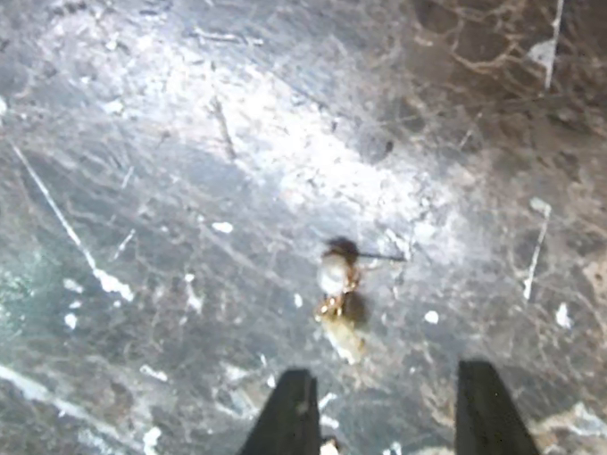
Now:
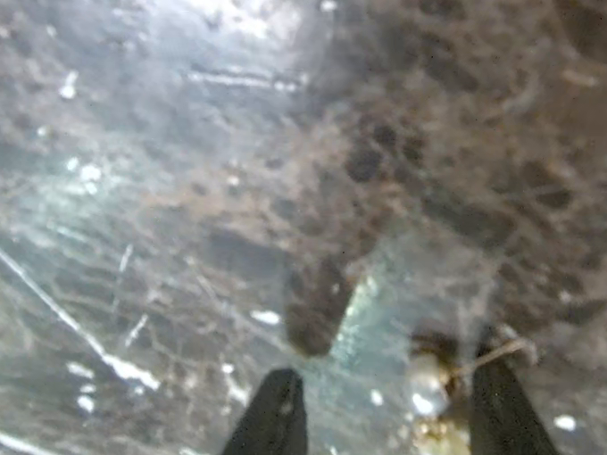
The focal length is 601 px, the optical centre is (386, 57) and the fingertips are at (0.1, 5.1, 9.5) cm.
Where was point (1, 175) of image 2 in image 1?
[51, 108]
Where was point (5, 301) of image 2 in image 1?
[27, 219]
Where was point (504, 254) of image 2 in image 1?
[385, 168]
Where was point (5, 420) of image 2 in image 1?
out of view
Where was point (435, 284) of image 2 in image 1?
[340, 194]
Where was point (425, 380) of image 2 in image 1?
[332, 281]
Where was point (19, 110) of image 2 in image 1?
[75, 58]
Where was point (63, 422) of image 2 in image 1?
[47, 343]
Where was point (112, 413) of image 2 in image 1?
[90, 329]
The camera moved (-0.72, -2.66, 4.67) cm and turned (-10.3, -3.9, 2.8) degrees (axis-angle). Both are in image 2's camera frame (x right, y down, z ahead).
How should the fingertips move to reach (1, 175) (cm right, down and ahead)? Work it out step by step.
In image 1: (51, 108)
Lens distortion: small
Corrected for the turn = (51, 108) rotated by (10.3, 3.9, -2.8) degrees = (103, 15)
Disparity in y = 15 - 175 = -160 px
Pixels from centre = 15 - 57 = -42 px
Depth = (focal length × move down - pixels from centre × move ahead) / disparity = (601 × (-2.66) - (-42) × 4.67) / (-160) = (-1598.66 - (-196.14)) / (-160) = -1402.52 / (-160) = 8.8 cm
Right of the camera = (x - centre x) × depth / focal length = (1 - 386) × 8.8 / 601 = -5.6 cm
Down from the camera = (y - centre y) × depth / focal length = (175 - 57) × 8.8 / 601 = 1.7 cm
Offset = (right, down, depth) - fingertips = (-5.6, 1.7, 8.8) - (0.1, 5.1, 9.5) = (-5.7, -3.4, -0.7) cm
Between the fingers? no
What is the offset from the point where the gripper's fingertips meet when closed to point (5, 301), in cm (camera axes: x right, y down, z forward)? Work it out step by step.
In image 1: (27, 219)
Lens distortion: small
Corrected for the turn = (27, 219) rotated by (10.3, 3.9, -2.8) degrees = (96, 119)
Disparity in y = 119 - 301 = -182 px
Pixels from centre = 119 - 57 = 62 px
Depth = (focal length × move down - pixels from centre × move ahead) / disparity = (601 × (-2.66) - 62 × 4.67) / (-182) = (-1598.66 - 289.54) / (-182) = -1888.2 / (-182) = 10.4 cm
Right of the camera ≈ -6.6 cm
Down from the camera ≈ 4.0 cm
Offset = (right, down, depth) - fingertips = (-6.6, 4.0, 10.4) - (0.1, 5.1, 9.5) = (-6.7, -1.1, 0.9) cm
Between the fingers? no
